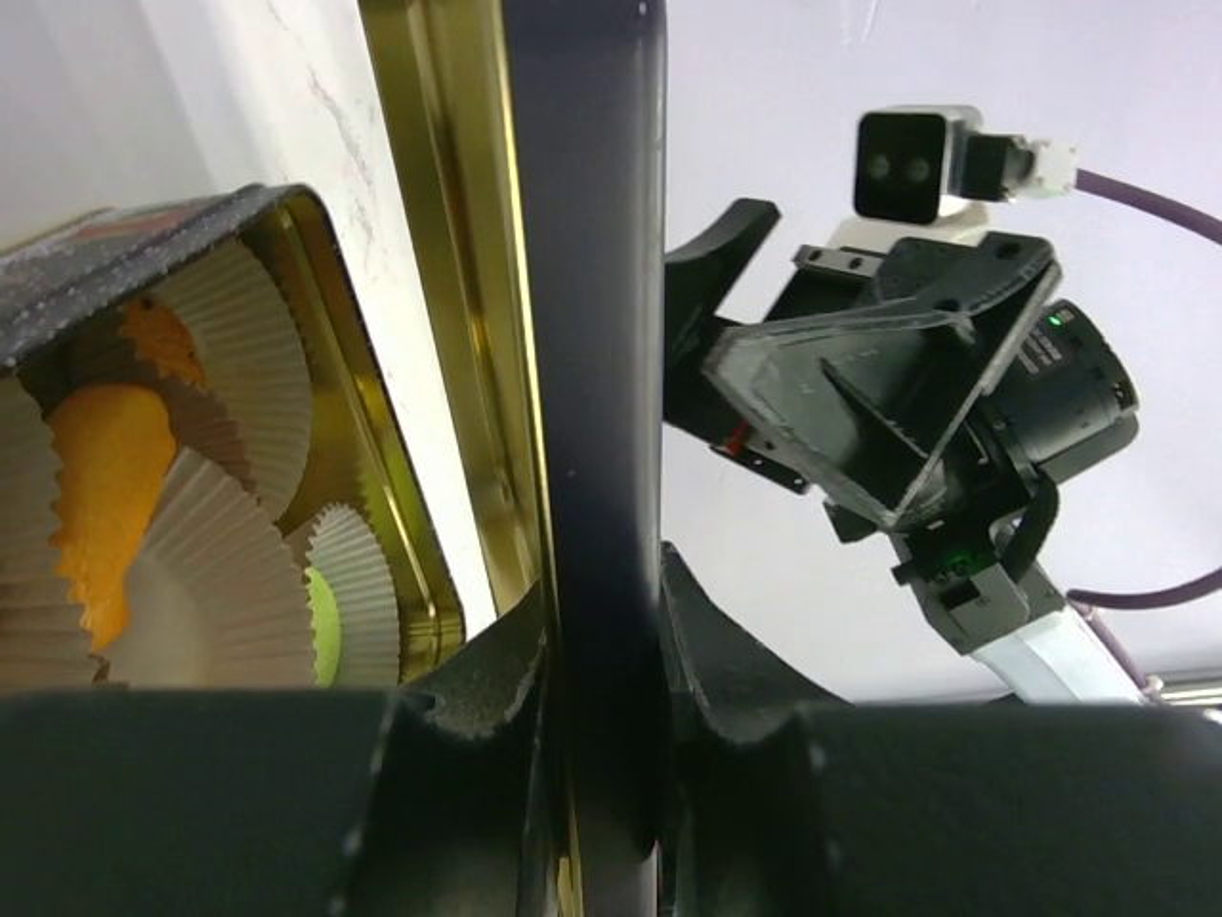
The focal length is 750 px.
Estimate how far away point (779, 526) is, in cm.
79.4
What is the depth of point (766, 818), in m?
0.044
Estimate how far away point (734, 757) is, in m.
0.043
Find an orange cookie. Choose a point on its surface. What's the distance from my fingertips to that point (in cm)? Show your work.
Where the fingertips would meet: at (613, 554), depth ≈ 14.9 cm
Orange cookie: at (107, 459), depth ≈ 14.9 cm
Forward = object depth − fingertip depth = 14.9 − 14.9 = 0.0 cm
Right of the fingertips ≈ -10.2 cm
Down from the fingertips ≈ -1.9 cm
Distance = √(forward² + right² + down²) = √(0.0² + (-10.2)² + (-1.9)²) = 10.4 cm
